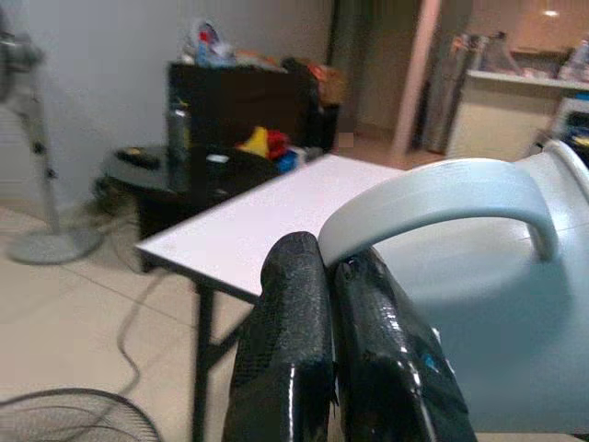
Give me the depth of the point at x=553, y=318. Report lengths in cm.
9.3
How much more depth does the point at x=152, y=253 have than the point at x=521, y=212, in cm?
39.9
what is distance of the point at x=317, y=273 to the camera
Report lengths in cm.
6.9
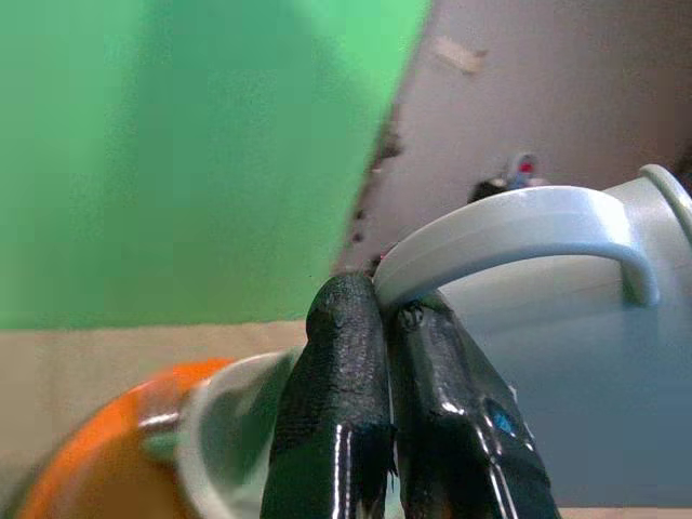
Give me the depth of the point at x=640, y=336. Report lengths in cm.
9.4
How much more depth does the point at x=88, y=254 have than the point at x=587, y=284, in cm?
25.8
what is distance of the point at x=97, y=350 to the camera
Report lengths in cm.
35.9
